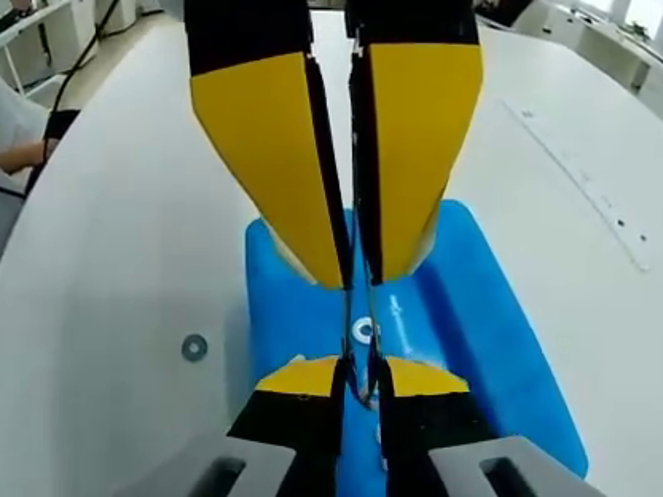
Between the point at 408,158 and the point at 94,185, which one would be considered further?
the point at 94,185

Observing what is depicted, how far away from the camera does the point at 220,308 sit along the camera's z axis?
19.4 cm

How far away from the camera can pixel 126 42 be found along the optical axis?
2534 mm

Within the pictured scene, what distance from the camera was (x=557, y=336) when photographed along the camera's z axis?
0.605ft

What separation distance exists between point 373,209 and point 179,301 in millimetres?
172

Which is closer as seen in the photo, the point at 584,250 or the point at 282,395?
the point at 282,395

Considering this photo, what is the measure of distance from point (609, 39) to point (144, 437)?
3.27m

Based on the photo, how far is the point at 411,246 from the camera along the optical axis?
0.06m

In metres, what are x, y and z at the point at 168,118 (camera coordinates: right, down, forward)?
(-0.182, -0.135, 0.318)

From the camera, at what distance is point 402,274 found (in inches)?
2.67

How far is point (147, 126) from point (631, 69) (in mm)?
3276

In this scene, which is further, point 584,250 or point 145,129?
point 145,129

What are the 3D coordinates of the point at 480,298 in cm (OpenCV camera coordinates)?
(7.8, 2.8, 16.5)

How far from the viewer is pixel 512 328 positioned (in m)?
0.14

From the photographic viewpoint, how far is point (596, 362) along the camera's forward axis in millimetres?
170

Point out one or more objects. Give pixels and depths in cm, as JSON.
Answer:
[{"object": "container", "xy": [491, 346], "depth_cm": 15.6}, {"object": "loose washer", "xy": [196, 346], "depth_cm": 17.7}]

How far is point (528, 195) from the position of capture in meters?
0.27
